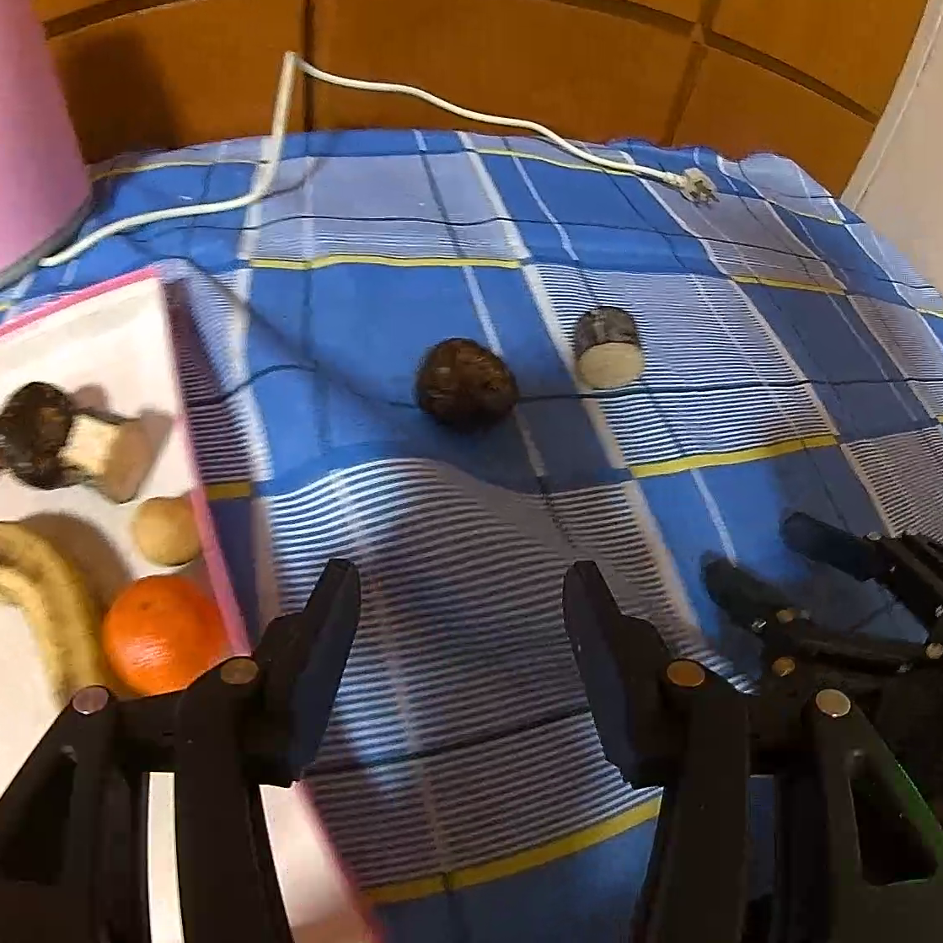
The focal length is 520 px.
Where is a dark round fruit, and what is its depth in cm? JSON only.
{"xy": [465, 385], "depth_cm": 21.7}
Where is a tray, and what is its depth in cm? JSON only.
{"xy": [115, 359], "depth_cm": 21.6}
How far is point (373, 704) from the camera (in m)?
0.151
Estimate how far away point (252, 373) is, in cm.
20.5
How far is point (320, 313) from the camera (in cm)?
25.9
